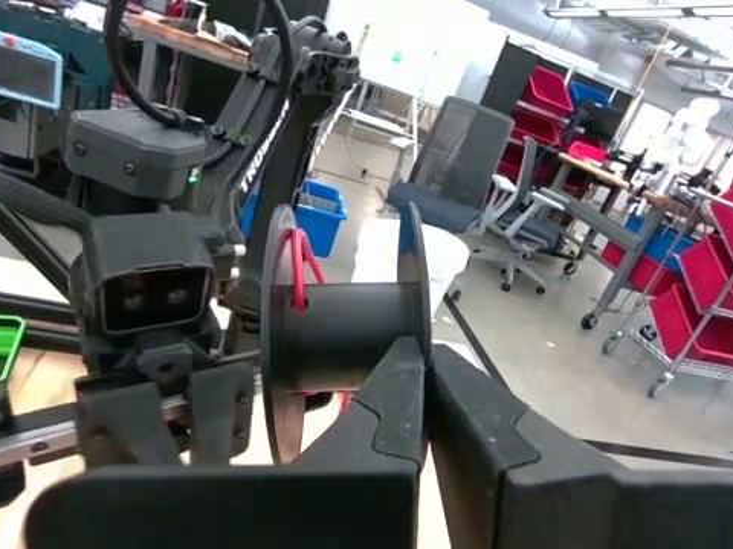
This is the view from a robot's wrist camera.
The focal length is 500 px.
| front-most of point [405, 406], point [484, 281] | Point [405, 406] |
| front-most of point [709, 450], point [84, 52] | Point [84, 52] |
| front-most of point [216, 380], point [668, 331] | Point [216, 380] |
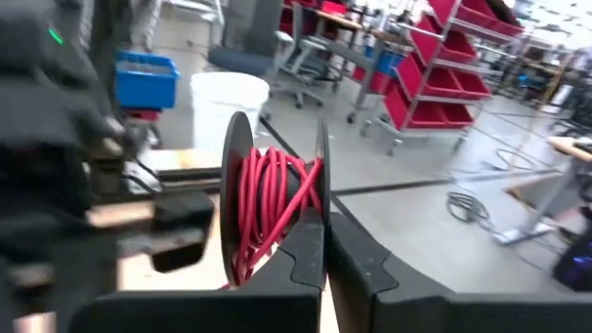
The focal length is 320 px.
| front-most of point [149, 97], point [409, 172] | Point [149, 97] |
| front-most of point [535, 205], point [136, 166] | Point [136, 166] |
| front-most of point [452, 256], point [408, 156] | Point [452, 256] |
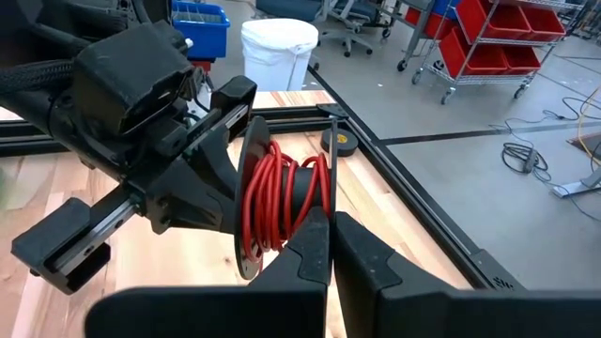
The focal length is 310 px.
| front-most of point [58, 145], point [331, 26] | Point [58, 145] |
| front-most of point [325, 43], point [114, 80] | Point [114, 80] |
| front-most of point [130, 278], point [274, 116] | Point [130, 278] |
